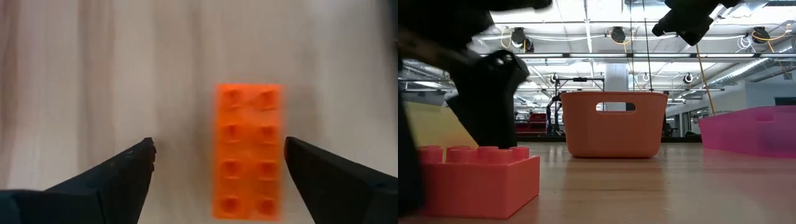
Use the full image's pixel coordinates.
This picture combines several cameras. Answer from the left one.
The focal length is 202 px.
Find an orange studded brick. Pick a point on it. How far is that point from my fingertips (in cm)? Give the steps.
Where the fingertips would meet: pixel (219, 149), depth ≈ 11.0 cm
Orange studded brick: pixel (249, 152), depth ≈ 9.4 cm
Forward = object depth − fingertip depth = 9.4 − 11.0 = -1.6 cm
Right of the fingertips ≈ 1.3 cm
Down from the fingertips ≈ -0.1 cm
Total distance = √(forward² + right² + down²) = √((-1.6)² + 1.3² + (-0.1)²) = 2.1 cm
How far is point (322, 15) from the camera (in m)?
0.121
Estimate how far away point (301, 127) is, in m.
0.114
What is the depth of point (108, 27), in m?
0.123
